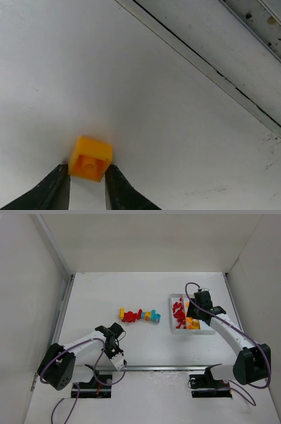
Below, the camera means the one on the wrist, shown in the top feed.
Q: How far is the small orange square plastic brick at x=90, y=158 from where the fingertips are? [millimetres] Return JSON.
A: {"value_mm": 17}
